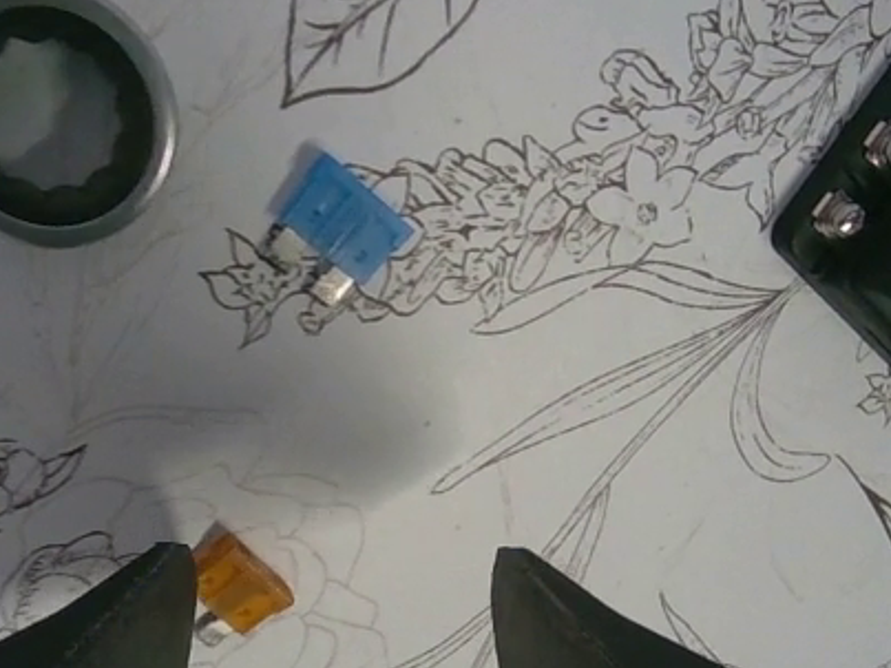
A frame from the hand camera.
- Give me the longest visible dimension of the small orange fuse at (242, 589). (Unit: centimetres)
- About 1.9 cm
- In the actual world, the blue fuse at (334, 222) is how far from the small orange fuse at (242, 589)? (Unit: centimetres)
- About 6.8 cm
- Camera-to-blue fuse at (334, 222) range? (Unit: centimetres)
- About 13.6 cm
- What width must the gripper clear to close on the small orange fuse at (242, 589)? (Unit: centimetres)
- About 1.4 cm
